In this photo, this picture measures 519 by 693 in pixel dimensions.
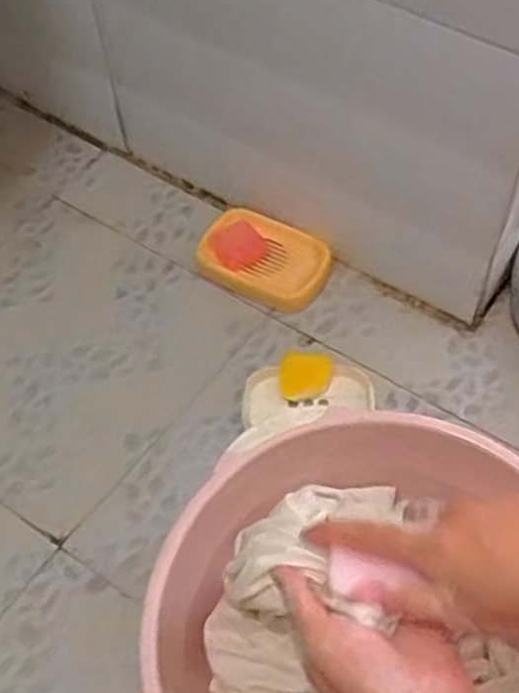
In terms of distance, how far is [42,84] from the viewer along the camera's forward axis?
925mm

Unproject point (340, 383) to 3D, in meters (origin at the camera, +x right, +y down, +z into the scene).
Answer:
(0.076, 0.035, 0.720)

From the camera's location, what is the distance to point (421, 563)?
0.376 m

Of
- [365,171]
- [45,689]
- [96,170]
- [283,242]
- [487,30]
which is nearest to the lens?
[487,30]

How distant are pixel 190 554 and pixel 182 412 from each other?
0.587ft

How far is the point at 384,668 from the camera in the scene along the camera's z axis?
34.8 cm

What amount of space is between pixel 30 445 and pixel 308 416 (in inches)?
11.26

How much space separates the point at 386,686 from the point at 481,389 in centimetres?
42.9

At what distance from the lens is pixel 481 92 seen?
57.5 cm

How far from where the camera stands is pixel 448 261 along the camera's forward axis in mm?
710

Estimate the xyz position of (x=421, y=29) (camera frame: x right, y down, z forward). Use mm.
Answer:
(117, -227, 567)

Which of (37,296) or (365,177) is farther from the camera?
(37,296)

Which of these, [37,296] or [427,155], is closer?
[427,155]

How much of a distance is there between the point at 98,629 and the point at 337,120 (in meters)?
0.468

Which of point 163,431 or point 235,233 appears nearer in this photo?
point 163,431

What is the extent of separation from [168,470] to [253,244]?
10.02 inches

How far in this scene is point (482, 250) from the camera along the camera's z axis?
67.6 centimetres

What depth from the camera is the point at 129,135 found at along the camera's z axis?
894 mm

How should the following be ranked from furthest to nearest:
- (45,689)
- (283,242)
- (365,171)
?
(283,242) > (365,171) > (45,689)

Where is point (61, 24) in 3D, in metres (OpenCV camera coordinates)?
(-0.198, -0.325, 0.822)

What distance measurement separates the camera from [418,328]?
766 millimetres

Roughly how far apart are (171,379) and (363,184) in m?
0.258

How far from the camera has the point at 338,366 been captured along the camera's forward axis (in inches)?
28.66
